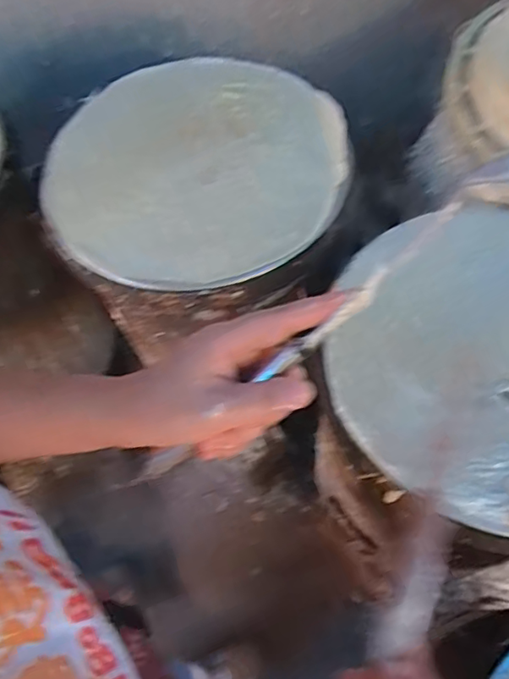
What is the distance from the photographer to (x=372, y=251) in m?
0.626

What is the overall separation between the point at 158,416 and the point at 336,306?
0.113 meters

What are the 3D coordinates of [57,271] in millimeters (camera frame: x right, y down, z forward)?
(-295, -101, 838)

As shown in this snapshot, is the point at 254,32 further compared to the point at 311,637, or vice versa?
the point at 311,637

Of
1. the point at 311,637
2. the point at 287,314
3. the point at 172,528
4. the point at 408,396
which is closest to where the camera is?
the point at 287,314

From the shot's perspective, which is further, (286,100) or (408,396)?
(286,100)

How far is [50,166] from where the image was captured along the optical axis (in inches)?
27.88

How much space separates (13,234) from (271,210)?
0.346 m

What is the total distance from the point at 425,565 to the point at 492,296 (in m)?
0.296

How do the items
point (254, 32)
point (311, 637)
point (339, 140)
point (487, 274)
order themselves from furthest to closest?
point (311, 637) > point (254, 32) > point (339, 140) > point (487, 274)

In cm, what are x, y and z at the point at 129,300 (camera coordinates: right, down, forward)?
(-14.3, -4.3, 64.1)

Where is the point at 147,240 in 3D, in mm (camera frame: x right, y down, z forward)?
(-121, -113, 634)

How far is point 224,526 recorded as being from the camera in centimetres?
132.9

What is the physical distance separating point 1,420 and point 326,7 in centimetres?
94.2

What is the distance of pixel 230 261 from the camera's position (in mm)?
618

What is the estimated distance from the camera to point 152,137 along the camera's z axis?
71.9 centimetres

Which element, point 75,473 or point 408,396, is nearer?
point 408,396

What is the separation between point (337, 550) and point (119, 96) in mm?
1016

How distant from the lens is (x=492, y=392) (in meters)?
0.528

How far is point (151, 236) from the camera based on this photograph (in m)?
0.637

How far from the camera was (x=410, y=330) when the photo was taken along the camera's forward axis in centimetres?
56.8

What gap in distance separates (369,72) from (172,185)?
59.9cm

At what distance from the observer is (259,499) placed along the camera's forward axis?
133.5 centimetres
